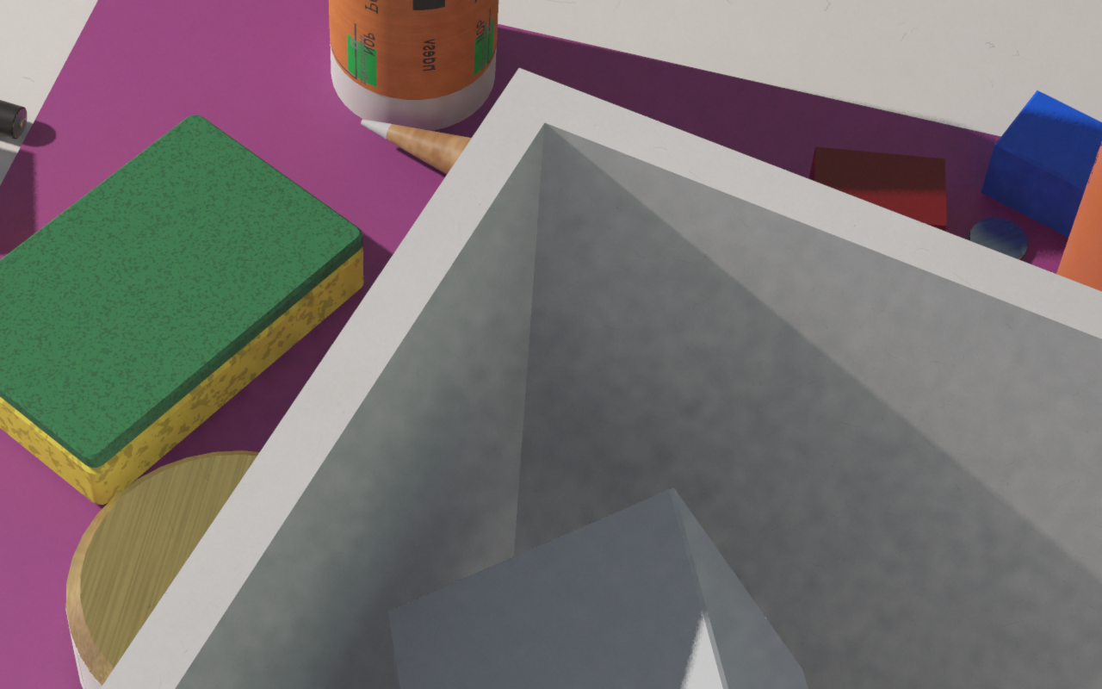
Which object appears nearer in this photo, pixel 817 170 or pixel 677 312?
pixel 677 312

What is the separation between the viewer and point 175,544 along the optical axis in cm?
64.1

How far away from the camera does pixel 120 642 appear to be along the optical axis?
0.623 metres

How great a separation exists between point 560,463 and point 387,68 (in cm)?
21.9

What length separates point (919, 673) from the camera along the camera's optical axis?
57.3 centimetres

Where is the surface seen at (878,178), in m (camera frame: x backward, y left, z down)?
(-0.751, -0.100, -0.050)

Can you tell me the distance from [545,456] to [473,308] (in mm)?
92

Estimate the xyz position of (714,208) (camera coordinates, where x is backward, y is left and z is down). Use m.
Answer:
(-0.484, -0.032, -0.027)

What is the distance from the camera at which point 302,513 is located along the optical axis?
0.437 m

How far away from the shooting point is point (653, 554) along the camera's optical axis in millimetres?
479

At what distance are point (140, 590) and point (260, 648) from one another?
195mm

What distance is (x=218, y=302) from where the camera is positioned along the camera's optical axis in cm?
70.2

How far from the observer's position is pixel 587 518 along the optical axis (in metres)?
0.588

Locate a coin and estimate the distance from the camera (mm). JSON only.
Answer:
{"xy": [1000, 237], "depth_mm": 762}

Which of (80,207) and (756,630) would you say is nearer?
(756,630)

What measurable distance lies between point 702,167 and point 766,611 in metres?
0.141

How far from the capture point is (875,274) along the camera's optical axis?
0.477 meters

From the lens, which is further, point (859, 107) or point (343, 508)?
point (859, 107)
